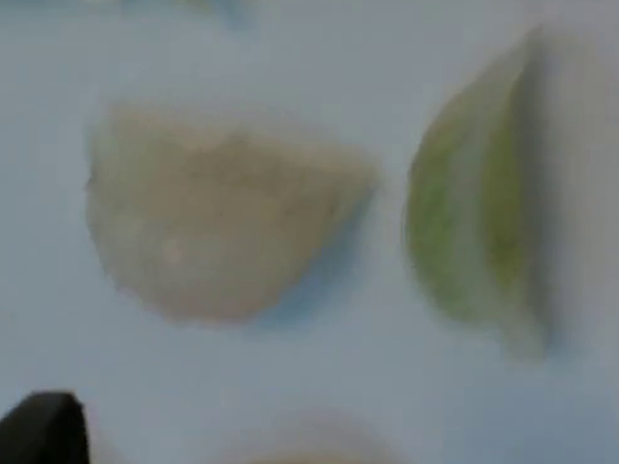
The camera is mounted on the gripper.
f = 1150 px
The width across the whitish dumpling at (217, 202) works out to 41 millimeters.
